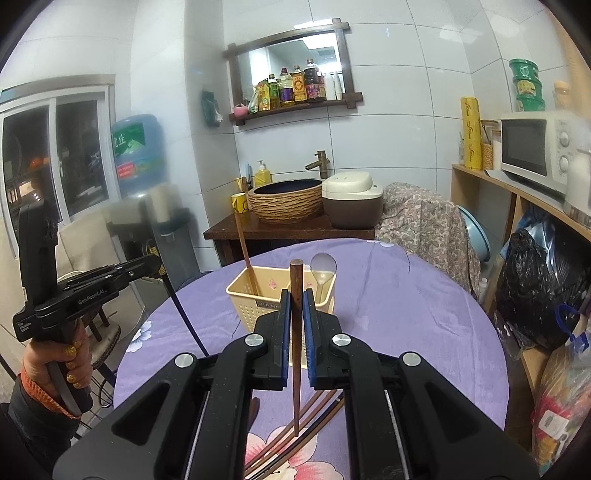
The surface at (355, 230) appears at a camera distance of 0.842 m.
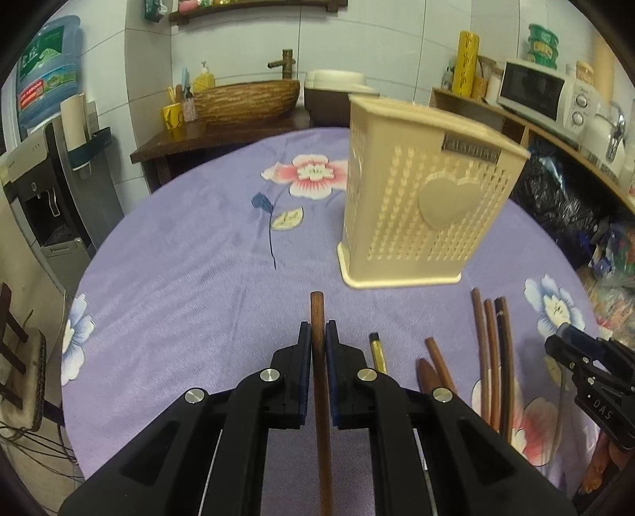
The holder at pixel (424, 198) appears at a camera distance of 0.152 m.
